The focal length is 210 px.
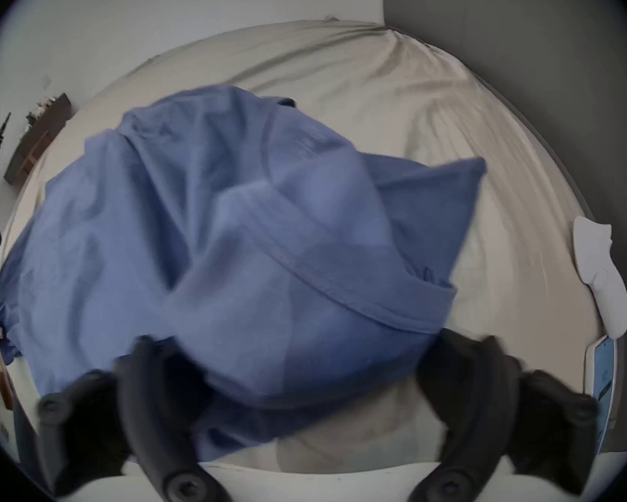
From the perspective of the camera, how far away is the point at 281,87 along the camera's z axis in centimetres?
22.1

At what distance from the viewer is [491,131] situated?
0.586 feet

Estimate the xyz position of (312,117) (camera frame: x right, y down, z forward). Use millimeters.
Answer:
(-1, -129, 181)

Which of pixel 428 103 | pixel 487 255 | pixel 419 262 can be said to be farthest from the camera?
pixel 428 103

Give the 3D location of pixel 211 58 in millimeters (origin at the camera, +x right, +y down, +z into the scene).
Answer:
(-270, -488, 361)

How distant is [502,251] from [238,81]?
388mm

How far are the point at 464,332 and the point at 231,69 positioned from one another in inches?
19.44

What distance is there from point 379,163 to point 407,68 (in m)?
0.314

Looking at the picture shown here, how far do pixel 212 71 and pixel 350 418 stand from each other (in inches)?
20.98

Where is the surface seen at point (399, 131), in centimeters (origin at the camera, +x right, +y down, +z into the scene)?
(8.0, -11.0, 16.9)

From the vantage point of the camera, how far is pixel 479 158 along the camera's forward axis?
6.05 inches

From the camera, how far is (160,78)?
0.362 metres

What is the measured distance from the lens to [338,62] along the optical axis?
260 mm

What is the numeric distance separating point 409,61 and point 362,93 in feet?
0.759

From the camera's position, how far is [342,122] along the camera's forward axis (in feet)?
0.577

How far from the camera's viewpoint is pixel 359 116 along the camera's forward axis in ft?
0.590

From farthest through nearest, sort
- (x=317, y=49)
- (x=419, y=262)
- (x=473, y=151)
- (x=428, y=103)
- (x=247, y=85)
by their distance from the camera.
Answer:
(x=317, y=49) > (x=247, y=85) > (x=428, y=103) > (x=473, y=151) > (x=419, y=262)

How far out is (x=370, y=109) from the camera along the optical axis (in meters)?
0.186

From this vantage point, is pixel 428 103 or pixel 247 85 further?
pixel 247 85

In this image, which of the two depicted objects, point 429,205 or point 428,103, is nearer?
point 429,205

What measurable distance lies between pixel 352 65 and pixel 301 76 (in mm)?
93

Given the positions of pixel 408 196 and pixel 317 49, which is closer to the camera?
pixel 408 196

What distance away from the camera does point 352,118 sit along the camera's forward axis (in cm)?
17.8
